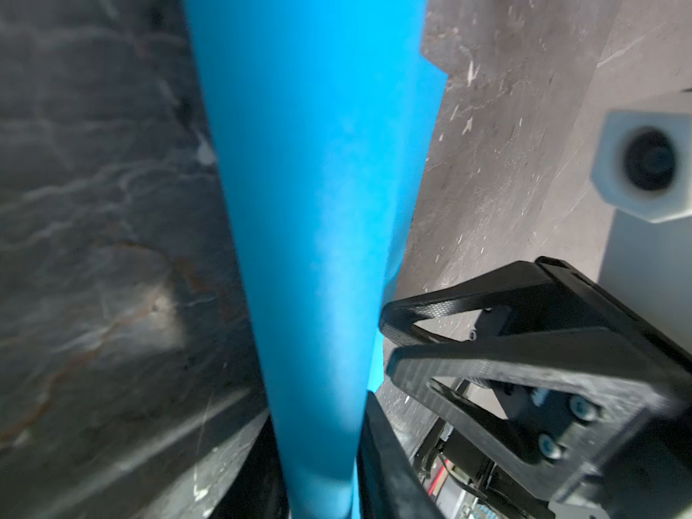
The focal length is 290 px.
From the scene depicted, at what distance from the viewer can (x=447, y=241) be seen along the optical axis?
189mm

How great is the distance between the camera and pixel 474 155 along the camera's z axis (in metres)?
0.173

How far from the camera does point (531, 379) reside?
10.5cm

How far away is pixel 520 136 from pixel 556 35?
69 millimetres

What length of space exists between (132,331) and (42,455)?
24 millimetres

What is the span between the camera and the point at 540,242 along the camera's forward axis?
0.623m

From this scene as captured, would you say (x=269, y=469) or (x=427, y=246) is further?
(x=427, y=246)

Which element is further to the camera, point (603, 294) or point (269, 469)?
point (603, 294)

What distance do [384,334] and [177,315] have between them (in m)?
0.103

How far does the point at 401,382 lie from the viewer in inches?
4.66

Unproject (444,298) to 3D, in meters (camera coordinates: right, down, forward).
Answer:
(0.045, 0.016, 0.138)

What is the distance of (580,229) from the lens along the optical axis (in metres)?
0.584

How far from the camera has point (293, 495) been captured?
7.4cm

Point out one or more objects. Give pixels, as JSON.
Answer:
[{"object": "sheet", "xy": [317, 180]}]

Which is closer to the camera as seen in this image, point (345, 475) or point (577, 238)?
point (345, 475)

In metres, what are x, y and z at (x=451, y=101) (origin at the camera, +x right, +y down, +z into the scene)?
(0.045, -0.063, 0.126)

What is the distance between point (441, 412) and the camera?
0.122 m

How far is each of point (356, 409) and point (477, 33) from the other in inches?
5.61
